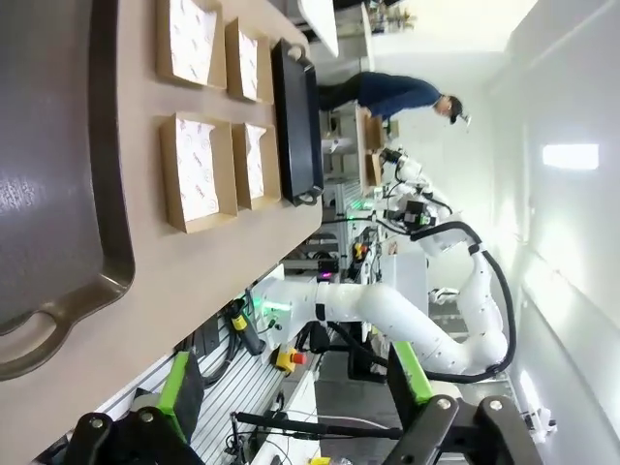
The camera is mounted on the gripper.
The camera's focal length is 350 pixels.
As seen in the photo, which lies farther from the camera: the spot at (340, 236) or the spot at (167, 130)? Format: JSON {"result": "spot at (340, 236)"}
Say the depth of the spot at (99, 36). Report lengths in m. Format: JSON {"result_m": 0.26}
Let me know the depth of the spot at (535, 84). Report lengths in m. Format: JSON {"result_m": 2.82}
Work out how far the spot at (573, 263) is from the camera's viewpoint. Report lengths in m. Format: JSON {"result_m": 2.31}
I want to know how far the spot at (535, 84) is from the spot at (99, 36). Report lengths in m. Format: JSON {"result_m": 3.90}
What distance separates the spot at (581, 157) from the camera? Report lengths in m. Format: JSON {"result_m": 2.11}
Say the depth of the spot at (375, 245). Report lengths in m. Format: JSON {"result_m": 2.93}
